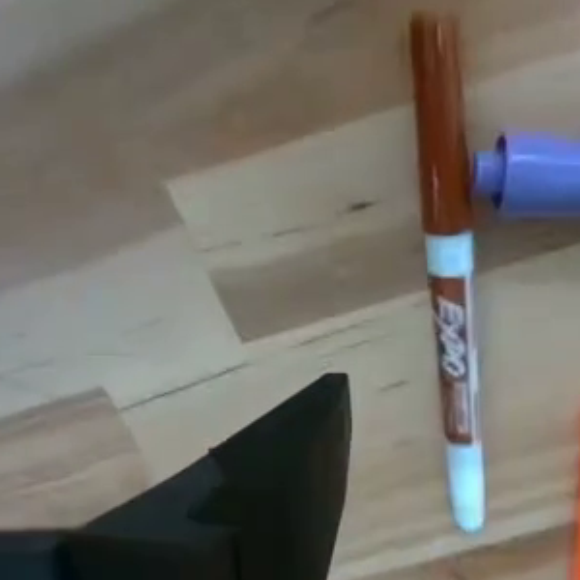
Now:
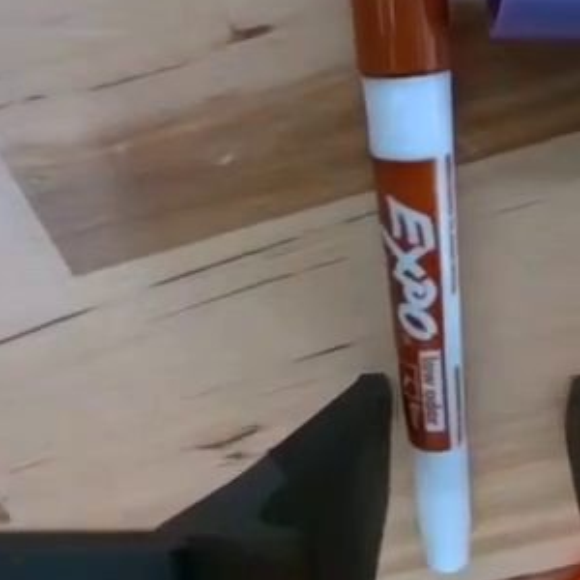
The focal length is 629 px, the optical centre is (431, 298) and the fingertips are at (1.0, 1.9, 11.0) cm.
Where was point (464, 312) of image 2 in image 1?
[481, 359]
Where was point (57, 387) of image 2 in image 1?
[220, 413]
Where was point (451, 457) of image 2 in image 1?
[472, 450]
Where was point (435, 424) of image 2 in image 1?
[463, 428]
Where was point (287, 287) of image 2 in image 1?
[372, 346]
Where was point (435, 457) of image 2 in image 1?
[462, 451]
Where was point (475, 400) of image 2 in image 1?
[489, 413]
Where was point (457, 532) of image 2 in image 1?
[480, 500]
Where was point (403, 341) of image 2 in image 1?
[444, 377]
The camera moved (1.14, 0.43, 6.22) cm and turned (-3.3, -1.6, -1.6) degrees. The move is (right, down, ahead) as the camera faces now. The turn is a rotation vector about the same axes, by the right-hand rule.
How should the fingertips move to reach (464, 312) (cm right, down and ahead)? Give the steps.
Match in image 1: (481, 359)
Lens distortion: small
Corrected for the turn = (481, 359) rotated by (3.3, 1.6, 1.6) degrees = (497, 324)
Parallax in x = 497 - 464 = 33 px
Pixels from centre = 497 - 431 = 66 px
Depth = (focal length * move right - pixels from centre * move ahead) / parallax = (629 * 1.14 - 66 * 6.22) / 33 = (717.06 - 410.52) / 33 = 306.54 / 33 = 9.3 cm
Right of the camera = (x - centre x) * depth / focal length = (464 - 431) * 9.3 / 629 = 0.5 cm
Down from the camera = (y - centre y) * depth / focal length = (312 - 298) * 9.3 / 629 = 0.2 cm
From the fingertips = (right, down, depth) - fingertips = (0.5, 0.2, 9.3) - (1.0, 1.9, 11.0) = (-0.5, -1.7, -1.7) cm
Is that point where the fingertips would close? no
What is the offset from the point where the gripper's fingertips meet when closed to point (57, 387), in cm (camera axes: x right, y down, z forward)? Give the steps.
Match in image 1: (220, 413)
Lens distortion: small
Corrected for the turn = (220, 413) rotated by (3.3, 1.6, 1.6) degrees = (238, 369)
Parallax in x = 238 - 57 = 181 px
Pixels from centre = 238 - 431 = -193 px
Depth = (focal length * move right - pixels from centre * move ahead) / parallax = (629 * 1.14 - (-193) * 6.22) / 181 = (717.06 - (-1200.46)) / 181 = 1917.52 / 181 = 10.6 cm
Right of the camera = (x - centre x) * depth / focal length = (57 - 431) * 10.6 / 629 = -6.3 cm
Down from the camera = (y - centre y) * depth / focal length = (387 - 298) * 10.6 / 629 = 1.5 cm
From the fingertips = (right, down, depth) - fingertips = (-6.3, 1.5, 10.6) - (1.0, 1.9, 11.0) = (-7.3, -0.4, -0.4) cm
Is that point where the fingertips would close? no
